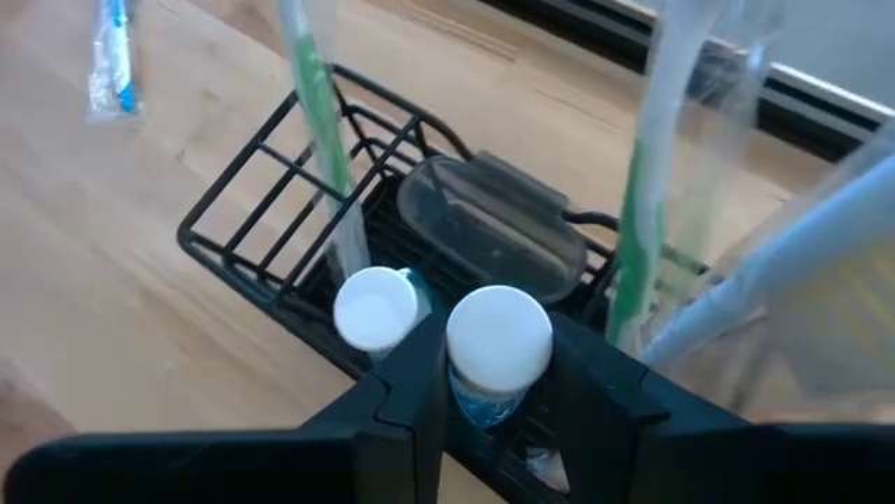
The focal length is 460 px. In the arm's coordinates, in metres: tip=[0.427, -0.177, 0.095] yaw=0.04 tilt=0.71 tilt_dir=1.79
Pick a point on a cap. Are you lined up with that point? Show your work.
Cap: at (492, 375)
Spot straight below the gripper: (500, 328)
Offset right in the image ~ -0.001 m
Offset up in the image ~ -0.013 m
Image right, in the arm's axes = (cos(yaw), sin(yaw)) = (cos(0.04), sin(0.04)) = (0.999, 0.040)
Image up, in the arm's axes = (-sin(yaw), cos(yaw)) = (-0.040, 0.999)
Move = offset right * image right + offset up * image up = -0.001 * (0.999, 0.040) + (-0.013) * (-0.040, 0.999) = (0.000, -0.013) m
New position = tip + move = (0.427, -0.177) + (0.000, -0.013) = (0.427, -0.190) m
Distance to move = sqrt(0.000**2 + (-0.013)**2) = 0.013 m
Lined up (within 0.02 m)? 0.013 < 0.02, so yes
